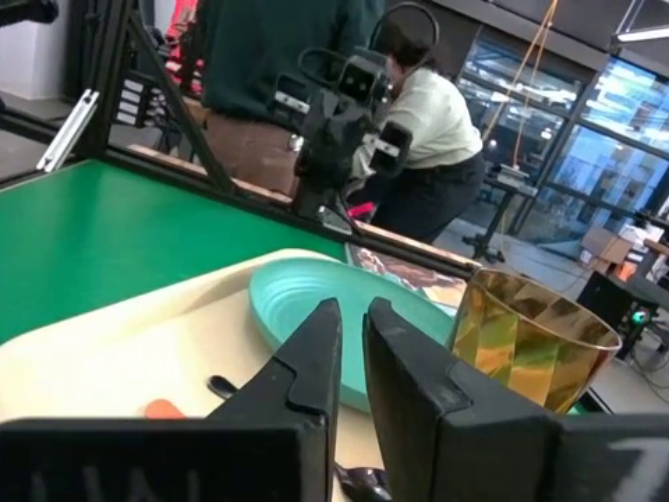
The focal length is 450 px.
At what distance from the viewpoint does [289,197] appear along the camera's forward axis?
813 mm

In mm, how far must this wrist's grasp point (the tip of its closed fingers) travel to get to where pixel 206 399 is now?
249

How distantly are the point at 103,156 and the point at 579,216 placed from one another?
5.363m

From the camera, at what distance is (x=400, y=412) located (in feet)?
0.242

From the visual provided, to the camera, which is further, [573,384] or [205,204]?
[205,204]

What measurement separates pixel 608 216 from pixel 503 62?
83.66 inches

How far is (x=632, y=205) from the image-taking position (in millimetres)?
5048

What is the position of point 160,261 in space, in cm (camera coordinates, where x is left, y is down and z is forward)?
(18.9, 1.1, 48.5)

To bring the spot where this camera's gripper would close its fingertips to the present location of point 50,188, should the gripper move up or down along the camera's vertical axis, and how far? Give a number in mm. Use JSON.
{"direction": "up", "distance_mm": 95}

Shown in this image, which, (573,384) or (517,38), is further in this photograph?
(517,38)

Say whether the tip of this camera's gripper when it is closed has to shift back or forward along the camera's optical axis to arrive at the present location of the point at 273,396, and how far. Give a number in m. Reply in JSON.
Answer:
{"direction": "back", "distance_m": 0.047}

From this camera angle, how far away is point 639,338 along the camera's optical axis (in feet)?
10.544

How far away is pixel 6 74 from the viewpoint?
130.60 inches

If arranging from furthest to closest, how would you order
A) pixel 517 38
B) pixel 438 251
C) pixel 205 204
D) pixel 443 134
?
1. pixel 517 38
2. pixel 443 134
3. pixel 438 251
4. pixel 205 204

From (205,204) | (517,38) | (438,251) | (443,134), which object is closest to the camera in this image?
(205,204)

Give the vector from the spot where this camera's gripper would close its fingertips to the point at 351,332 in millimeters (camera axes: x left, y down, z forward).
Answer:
(-11, 67, 360)

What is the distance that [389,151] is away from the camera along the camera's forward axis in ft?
1.880

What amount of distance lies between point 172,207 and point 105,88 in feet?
0.719

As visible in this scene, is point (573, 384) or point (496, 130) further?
point (496, 130)

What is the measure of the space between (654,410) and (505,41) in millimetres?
3420

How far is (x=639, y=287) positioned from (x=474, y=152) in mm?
2529

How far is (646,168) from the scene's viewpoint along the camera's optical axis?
4916mm

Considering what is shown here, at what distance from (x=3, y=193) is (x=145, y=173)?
0.778 feet

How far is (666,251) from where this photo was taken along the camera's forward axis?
11.029 feet

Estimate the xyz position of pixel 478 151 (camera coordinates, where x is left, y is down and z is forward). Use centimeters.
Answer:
(-47.5, -33.0, 150.5)

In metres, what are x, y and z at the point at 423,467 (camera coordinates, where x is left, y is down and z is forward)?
(-0.013, 0.031, 0.065)

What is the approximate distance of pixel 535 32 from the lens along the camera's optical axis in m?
4.334
